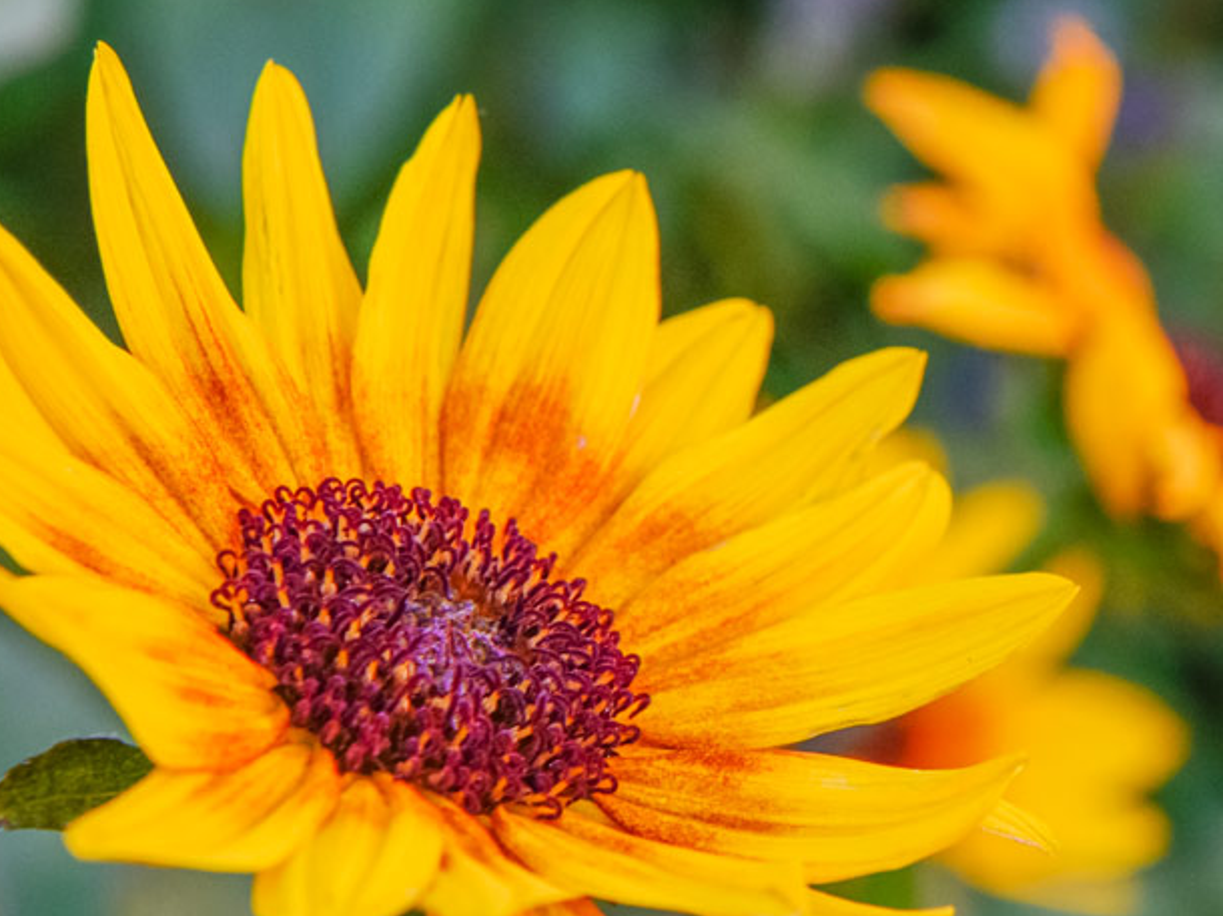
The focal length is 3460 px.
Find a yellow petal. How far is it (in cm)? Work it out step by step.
Position in the image: (189, 301)
Endpoints: (93, 61), (277, 484)
Size in the image = sqrt((277 - 93)^2 + (484 - 61)^2) = 461 px
Physical size ≈ 3.2 cm
Distance = focal length * physical size / size in the image = 3460 * 3.2 / 461 = 24.0 cm
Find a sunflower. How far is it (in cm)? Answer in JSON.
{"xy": [438, 560], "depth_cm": 25.3}
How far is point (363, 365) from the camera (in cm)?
24.8
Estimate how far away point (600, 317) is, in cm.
25.4
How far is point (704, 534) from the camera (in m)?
0.25
